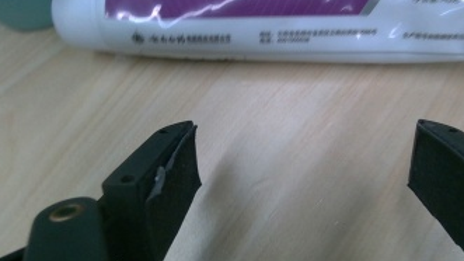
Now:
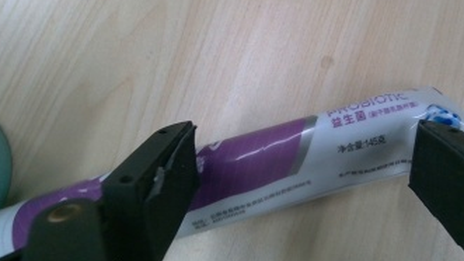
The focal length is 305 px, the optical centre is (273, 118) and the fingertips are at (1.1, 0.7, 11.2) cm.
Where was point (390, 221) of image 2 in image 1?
[435, 109]
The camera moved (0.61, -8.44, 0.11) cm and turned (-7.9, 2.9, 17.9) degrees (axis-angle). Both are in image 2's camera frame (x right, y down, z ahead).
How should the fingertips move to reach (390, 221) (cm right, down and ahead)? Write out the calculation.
Match in image 1: (435, 109)
Lens distortion: small
Corrected for the turn = (435, 109) rotated by (7.9, -2.9, -17.9) degrees = (403, 21)
Disparity in y = 21 - 221 = -200 px
Pixels from centre = 21 - 118 = -97 px
Depth = (focal length * move down - pixels from centre * move ahead) / disparity = (305 * (-8.44) - (-97) * 0.11) / (-200) = (-2574.2 - (-10.67)) / (-200) = -2563.53 / (-200) = 12.8 cm
Right of the camera = (x - centre x) * depth / focal length = (390 - 273) * 12.8 / 305 = 4.9 cm
Down from the camera = (y - centre y) * depth / focal length = (221 - 118) * 12.8 / 305 = 4.3 cm
Offset = (right, down, depth) - fingertips = (4.9, 4.3, 12.8) - (1.1, 0.7, 11.2) = (3.8, 3.6, 1.6) cm
Would the fingertips close on that exact spot? no
